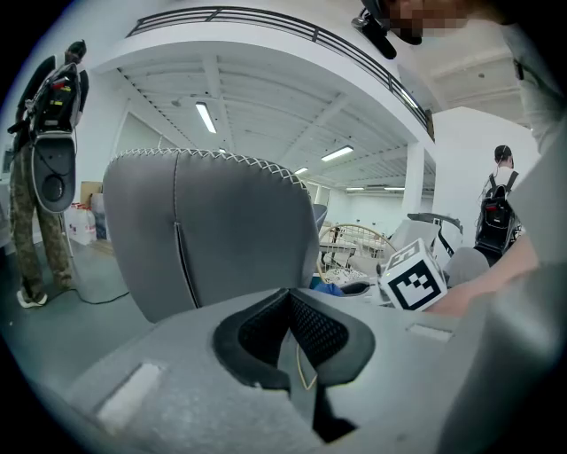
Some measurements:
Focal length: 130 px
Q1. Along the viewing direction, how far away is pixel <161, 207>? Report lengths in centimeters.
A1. That's 11.7 centimeters.

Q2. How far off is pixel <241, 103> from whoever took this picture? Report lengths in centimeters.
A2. Maybe 185.7 centimeters.

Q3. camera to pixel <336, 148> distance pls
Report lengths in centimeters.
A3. I'd say 320.4 centimeters.

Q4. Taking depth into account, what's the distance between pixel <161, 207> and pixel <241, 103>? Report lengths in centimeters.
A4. Best guess: 287.1 centimeters.

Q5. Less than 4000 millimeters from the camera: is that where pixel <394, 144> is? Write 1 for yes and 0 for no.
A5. 1

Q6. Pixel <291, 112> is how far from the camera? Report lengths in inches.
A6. Maybe 84.3 inches.

